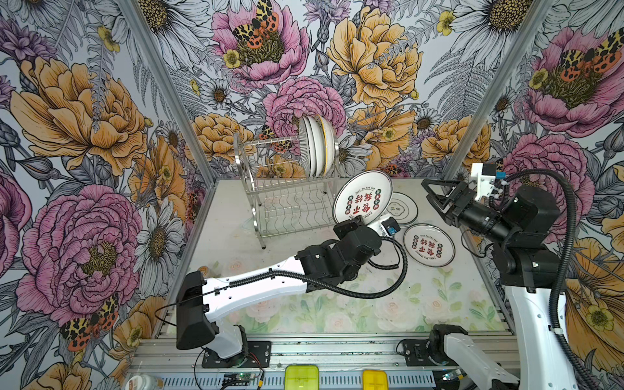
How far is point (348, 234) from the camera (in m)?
0.47
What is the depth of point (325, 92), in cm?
94.7
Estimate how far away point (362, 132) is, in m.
1.08
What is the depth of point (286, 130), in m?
1.06
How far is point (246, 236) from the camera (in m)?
1.04
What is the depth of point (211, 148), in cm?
113.3
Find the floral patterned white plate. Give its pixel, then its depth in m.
(424, 242), 1.008 m
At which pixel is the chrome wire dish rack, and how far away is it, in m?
(266, 145), 1.126 m
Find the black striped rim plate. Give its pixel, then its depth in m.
(306, 136), 0.723 m
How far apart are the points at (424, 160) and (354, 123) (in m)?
0.42
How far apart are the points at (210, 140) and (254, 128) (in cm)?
21.4
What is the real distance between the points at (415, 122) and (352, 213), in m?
0.58
